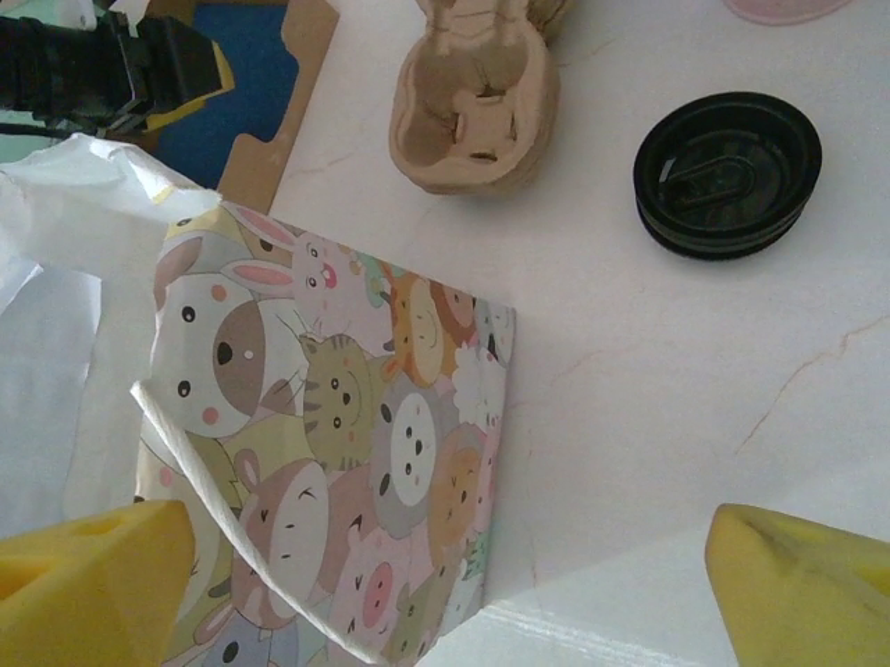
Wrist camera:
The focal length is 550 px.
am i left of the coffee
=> Yes.
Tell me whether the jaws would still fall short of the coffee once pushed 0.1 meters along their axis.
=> Yes.
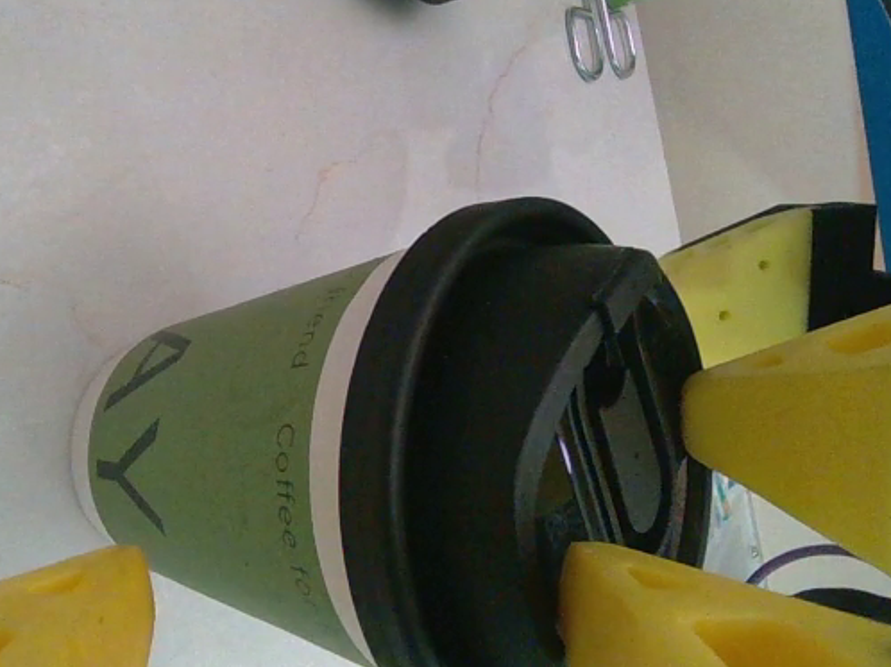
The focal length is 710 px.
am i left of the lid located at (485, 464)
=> Yes.
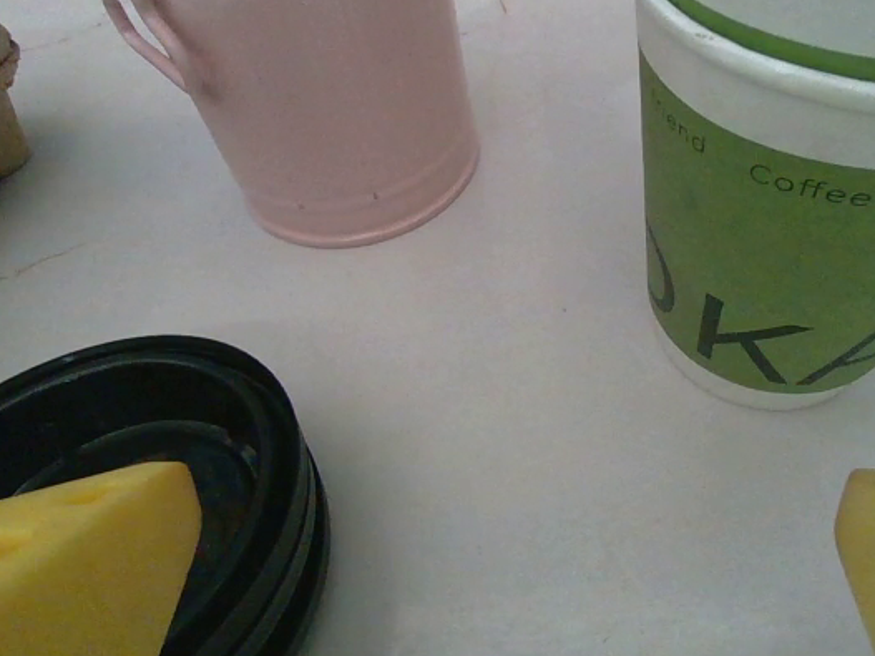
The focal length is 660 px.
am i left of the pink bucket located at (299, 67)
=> No.
